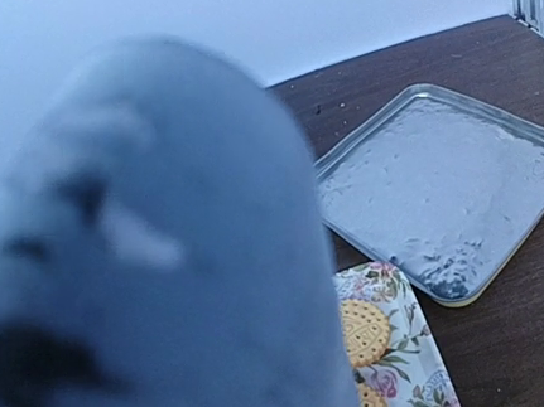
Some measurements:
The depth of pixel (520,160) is 308 millimeters.
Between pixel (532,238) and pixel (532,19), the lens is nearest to pixel (532,238).
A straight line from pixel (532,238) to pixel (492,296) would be 56 millimeters long.
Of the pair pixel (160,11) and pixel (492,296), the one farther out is pixel (160,11).
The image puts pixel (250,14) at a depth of 492 millimeters.
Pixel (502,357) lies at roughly 216 millimeters from the camera.
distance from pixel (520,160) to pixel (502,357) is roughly 169 millimeters
